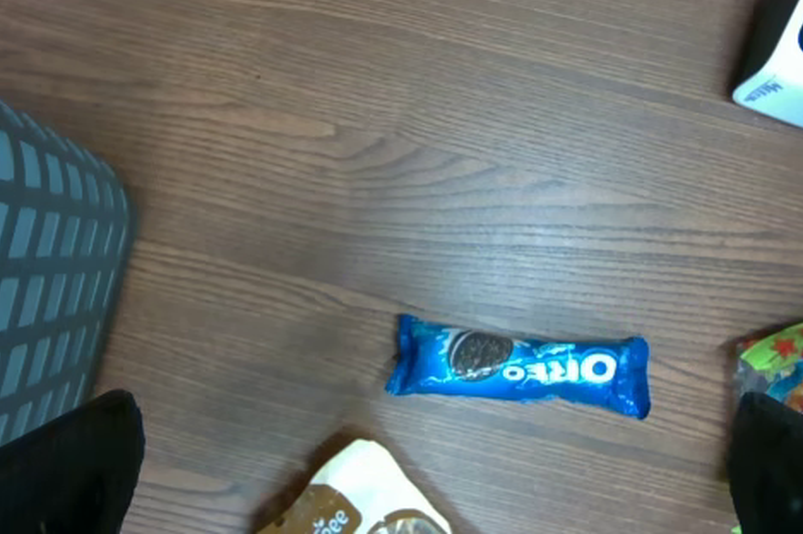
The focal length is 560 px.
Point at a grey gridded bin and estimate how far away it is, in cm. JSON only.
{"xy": [4, 214], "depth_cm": 23.9}
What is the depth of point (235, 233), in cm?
43.1
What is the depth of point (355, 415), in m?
0.43
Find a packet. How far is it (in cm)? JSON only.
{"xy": [456, 361], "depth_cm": 39.5}
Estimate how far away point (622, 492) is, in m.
0.43
